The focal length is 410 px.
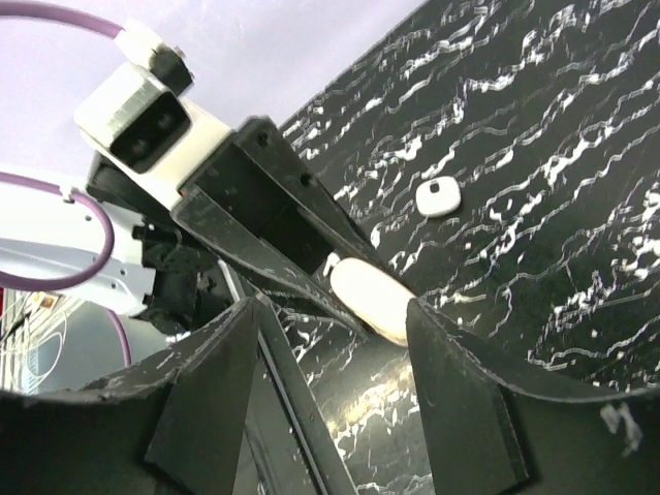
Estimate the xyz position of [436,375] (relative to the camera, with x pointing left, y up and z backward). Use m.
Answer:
(-0.027, -0.032, -0.101)

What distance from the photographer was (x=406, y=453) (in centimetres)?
41.5

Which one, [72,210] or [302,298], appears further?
[72,210]

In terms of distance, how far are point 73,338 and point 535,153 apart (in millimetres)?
837

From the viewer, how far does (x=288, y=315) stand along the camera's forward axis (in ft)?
1.826

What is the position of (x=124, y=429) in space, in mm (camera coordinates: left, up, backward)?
(29, -25, -56)

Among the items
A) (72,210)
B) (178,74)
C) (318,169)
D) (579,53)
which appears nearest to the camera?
(178,74)

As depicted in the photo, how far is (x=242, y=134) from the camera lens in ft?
0.712

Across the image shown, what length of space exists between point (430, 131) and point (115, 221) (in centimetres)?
42.0

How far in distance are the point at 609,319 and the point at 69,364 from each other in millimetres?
841

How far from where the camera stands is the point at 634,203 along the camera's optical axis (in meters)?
0.407

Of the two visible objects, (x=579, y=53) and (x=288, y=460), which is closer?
(x=288, y=460)

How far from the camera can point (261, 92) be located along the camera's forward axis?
72.0cm

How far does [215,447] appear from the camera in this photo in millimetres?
96

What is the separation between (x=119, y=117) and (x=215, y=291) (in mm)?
451

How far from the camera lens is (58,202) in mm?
324

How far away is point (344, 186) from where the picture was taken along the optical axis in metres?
0.602

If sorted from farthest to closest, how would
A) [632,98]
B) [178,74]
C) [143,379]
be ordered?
[632,98] > [178,74] > [143,379]

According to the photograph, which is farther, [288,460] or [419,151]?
[419,151]

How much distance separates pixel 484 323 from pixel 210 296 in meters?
0.366

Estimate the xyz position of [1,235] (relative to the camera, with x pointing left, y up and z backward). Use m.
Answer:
(0.260, 0.010, -0.319)

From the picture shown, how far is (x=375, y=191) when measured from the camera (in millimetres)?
572

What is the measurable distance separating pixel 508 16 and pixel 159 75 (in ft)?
1.902
